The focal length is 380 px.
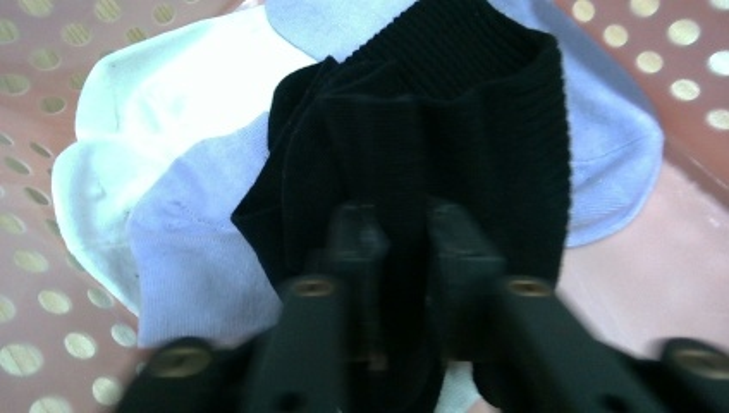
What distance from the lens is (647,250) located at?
138 mm

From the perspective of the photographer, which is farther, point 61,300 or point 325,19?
point 325,19

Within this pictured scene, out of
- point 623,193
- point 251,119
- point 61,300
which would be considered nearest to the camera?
point 61,300

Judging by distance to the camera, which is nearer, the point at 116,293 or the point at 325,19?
the point at 116,293

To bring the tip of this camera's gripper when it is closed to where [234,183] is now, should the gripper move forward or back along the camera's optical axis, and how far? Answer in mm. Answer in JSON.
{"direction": "forward", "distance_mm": 35}

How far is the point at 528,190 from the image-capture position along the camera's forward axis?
4.08 inches

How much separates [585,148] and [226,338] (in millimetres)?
147

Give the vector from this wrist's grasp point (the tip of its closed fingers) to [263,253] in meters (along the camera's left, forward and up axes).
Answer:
(0.042, 0.014, -0.010)

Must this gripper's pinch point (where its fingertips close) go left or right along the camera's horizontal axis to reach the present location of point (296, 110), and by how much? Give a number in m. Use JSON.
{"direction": "left", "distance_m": 0.033}

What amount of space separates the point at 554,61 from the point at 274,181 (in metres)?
0.087

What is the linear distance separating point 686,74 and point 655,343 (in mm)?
93

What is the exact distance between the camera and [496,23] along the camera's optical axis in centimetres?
11.7

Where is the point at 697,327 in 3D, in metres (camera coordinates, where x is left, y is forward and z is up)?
(-0.118, 0.132, -0.043)

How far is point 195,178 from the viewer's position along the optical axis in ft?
0.491

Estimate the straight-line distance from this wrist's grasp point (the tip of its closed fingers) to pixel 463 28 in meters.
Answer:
0.069

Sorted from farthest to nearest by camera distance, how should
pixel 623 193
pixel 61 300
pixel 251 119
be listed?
pixel 251 119 > pixel 623 193 > pixel 61 300

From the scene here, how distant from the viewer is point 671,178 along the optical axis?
14.2 centimetres

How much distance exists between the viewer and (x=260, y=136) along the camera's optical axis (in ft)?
0.509

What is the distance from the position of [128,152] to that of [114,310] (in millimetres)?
66

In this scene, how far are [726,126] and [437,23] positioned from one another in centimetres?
10.3

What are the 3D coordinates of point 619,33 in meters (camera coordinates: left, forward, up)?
(-0.092, 0.133, 0.062)

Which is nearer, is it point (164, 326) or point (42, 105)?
point (164, 326)

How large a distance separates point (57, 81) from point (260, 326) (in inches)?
5.08

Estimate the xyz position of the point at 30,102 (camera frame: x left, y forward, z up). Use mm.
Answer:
(134, 149, 41)

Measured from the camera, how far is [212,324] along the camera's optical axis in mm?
122

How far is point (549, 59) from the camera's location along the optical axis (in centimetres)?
10.0

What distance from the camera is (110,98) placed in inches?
6.28
